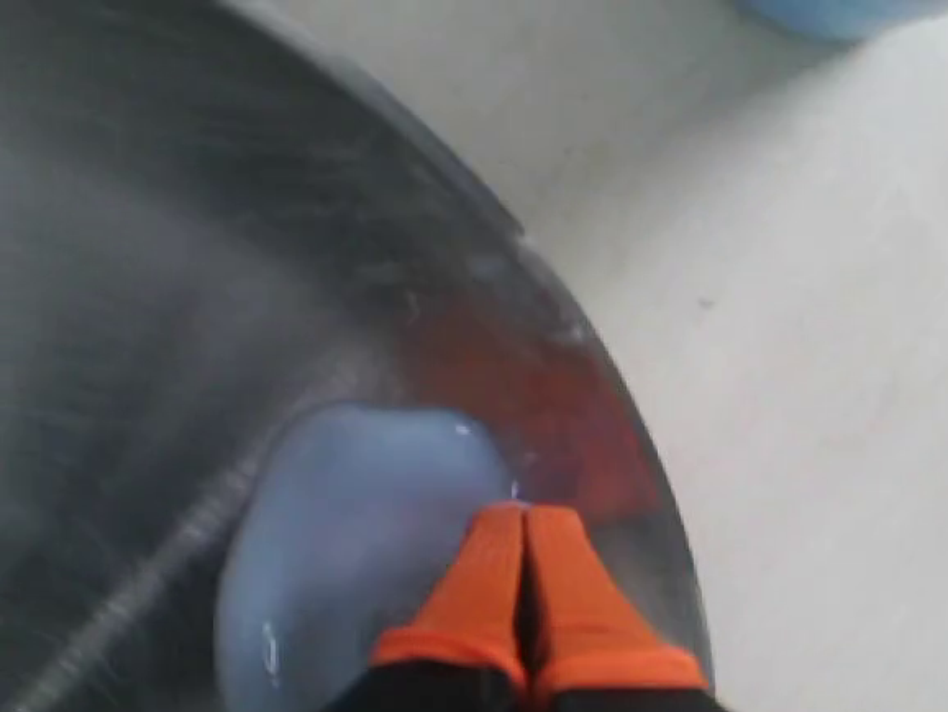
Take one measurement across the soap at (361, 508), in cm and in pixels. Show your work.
Real size ≈ 5.1 cm
Edges: (218, 683), (442, 410)
Apparent size = √((442 − 218)² + (683 − 410)²) = 353 px
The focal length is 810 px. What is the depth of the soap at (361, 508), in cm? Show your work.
Depth = focal length × real size ÷ apparent size = 810 × 5.1 ÷ 353 = 11.7 cm
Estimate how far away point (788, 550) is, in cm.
16.7
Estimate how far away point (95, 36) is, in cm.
10.3
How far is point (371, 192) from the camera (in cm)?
11.8
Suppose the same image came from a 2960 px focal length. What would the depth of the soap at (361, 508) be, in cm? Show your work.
Depth = focal length × real size ÷ apparent size = 2960 × 5.1 ÷ 353 = 42.8 cm
